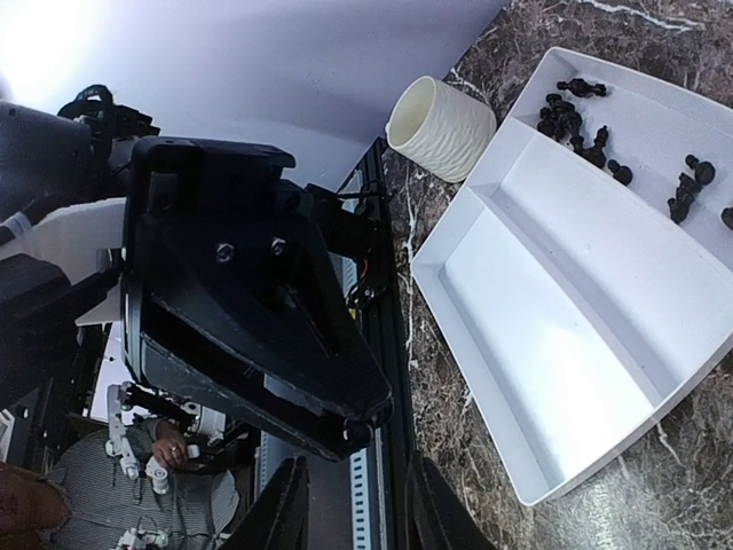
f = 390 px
What depth does the camera see point x=412, y=317 at (cm)?
43.4 centimeters
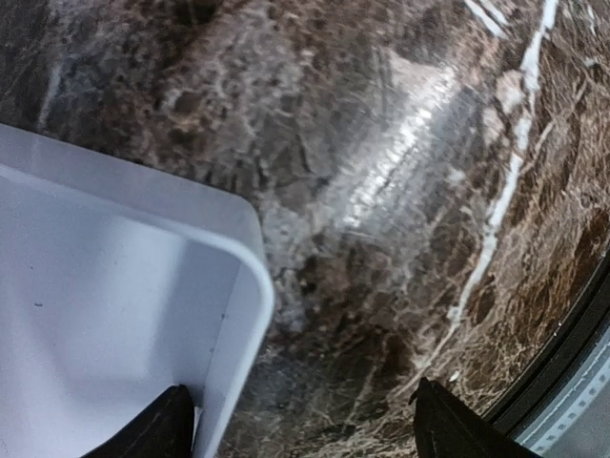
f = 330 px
What depth does the camera see point x=543, y=251 at (cm)?
9.8 centimeters
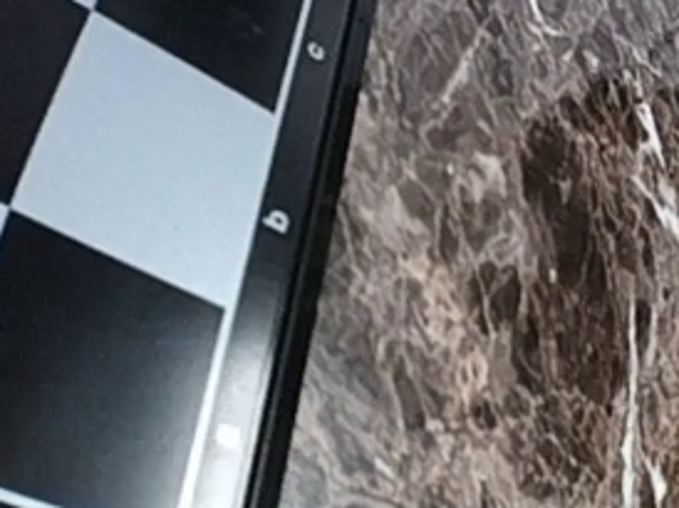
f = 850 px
What depth does the camera see point x=90, y=457 at (cm)?
9.6 centimeters
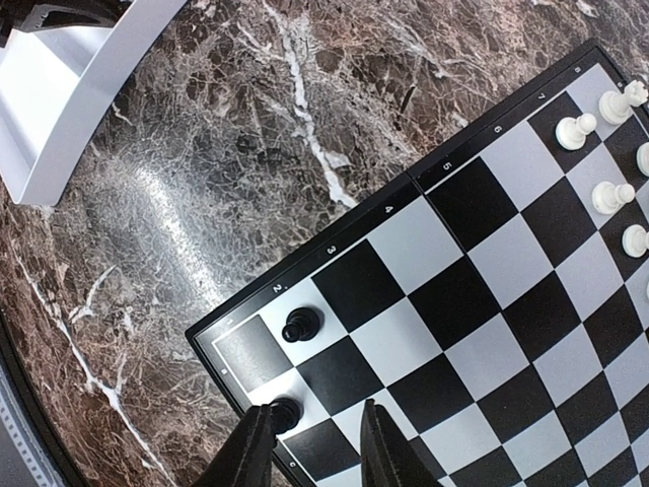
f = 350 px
What depth does the camera see point x=452, y=48 at (cm)?
15.8 centimeters
